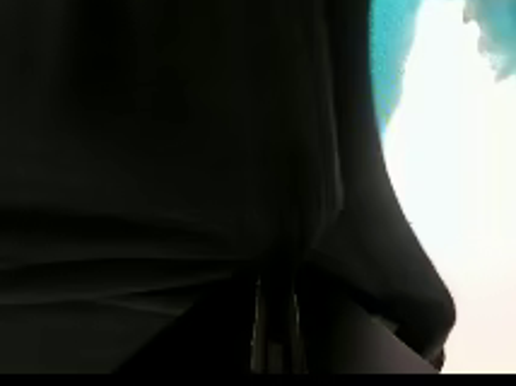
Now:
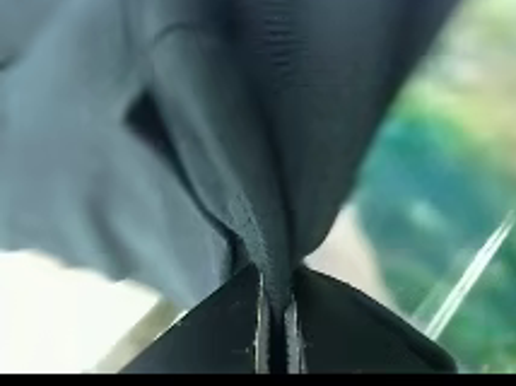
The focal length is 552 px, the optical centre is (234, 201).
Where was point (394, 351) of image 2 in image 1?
on the gripper
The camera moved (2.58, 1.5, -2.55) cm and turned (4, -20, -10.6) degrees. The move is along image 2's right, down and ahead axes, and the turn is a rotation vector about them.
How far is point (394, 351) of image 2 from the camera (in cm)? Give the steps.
In image 1: it moves with the camera, so can't triangulate
Depth ≈ 11.1 cm
